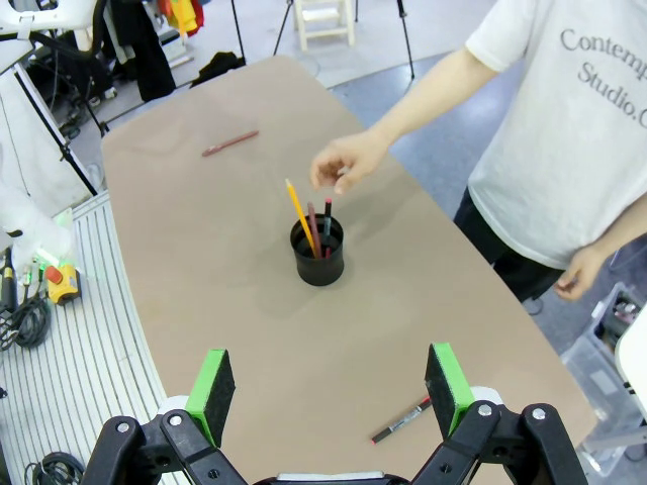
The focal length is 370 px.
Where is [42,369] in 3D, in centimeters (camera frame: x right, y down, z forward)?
(-70.1, 29.3, 69.2)

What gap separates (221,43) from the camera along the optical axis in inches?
107.22

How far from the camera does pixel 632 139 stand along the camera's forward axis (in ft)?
1.283

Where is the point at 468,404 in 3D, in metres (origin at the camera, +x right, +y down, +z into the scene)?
(0.043, 0.045, 0.096)

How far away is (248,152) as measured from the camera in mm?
791

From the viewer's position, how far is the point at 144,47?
1.520 metres

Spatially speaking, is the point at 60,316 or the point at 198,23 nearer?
the point at 60,316

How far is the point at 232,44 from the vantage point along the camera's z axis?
2694mm

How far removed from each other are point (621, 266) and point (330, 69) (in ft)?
7.565

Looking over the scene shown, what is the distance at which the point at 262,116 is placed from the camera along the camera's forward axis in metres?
0.849

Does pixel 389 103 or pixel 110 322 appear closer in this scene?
pixel 110 322

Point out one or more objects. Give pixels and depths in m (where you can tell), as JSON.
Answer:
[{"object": "reddish-pink pen", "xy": [228, 142], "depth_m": 0.807}, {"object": "orange pencil", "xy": [301, 214], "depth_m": 0.551}, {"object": "black mesh pen holder", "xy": [317, 255]}, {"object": "red-and-black marker", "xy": [401, 420], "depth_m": 0.498}]

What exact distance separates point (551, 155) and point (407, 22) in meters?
2.953

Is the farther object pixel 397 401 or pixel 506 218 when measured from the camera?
pixel 506 218

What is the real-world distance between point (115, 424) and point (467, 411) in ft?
0.334

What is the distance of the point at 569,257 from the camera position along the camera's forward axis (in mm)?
655

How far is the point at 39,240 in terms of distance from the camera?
75.0cm

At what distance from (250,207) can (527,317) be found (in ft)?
1.833
